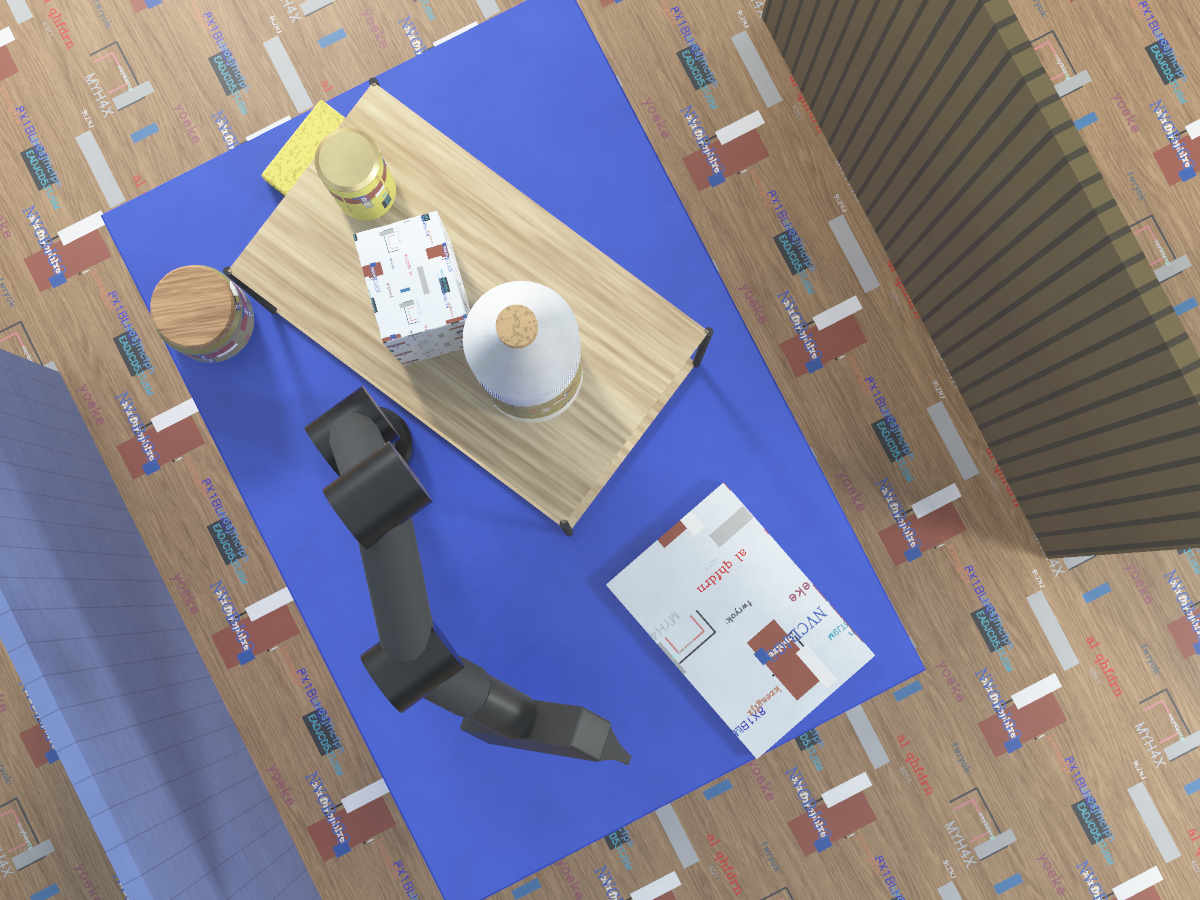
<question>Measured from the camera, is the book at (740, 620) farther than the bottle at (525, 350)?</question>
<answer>Yes</answer>
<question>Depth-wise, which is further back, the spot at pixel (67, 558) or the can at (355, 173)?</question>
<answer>The spot at pixel (67, 558)</answer>
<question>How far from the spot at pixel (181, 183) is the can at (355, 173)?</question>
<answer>Roughly 0.4 m</answer>
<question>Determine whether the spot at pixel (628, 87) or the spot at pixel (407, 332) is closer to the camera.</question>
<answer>The spot at pixel (407, 332)</answer>
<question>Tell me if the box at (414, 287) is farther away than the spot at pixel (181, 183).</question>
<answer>No</answer>
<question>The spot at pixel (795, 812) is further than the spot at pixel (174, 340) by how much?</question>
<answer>Roughly 0.7 m</answer>
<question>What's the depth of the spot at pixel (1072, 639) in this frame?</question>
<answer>Roughly 2.6 m</answer>
